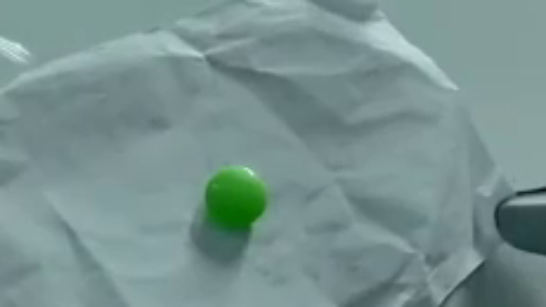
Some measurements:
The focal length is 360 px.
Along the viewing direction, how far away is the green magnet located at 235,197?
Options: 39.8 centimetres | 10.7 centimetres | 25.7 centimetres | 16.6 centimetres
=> 16.6 centimetres
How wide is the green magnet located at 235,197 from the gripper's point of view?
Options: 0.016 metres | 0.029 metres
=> 0.029 metres
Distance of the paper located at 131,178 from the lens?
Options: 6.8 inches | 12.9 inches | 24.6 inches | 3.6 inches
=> 6.8 inches
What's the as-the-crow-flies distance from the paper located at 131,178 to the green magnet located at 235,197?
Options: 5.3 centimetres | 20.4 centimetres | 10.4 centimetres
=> 5.3 centimetres
